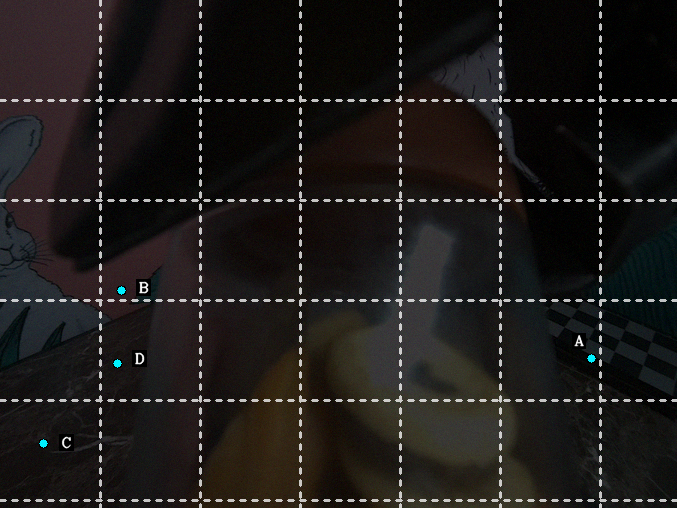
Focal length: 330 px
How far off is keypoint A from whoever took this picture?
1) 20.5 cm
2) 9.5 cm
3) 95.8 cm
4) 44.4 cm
4
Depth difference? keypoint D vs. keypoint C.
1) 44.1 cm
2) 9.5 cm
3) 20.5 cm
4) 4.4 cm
2
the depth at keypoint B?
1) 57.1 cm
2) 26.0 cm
1
